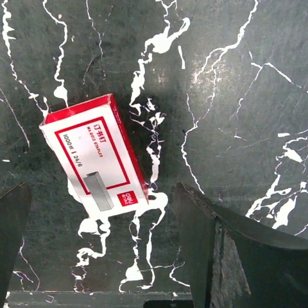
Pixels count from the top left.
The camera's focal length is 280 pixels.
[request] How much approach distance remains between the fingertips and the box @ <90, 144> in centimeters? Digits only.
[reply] 1.6
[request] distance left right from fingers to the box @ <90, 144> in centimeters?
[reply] 0.5 to the left
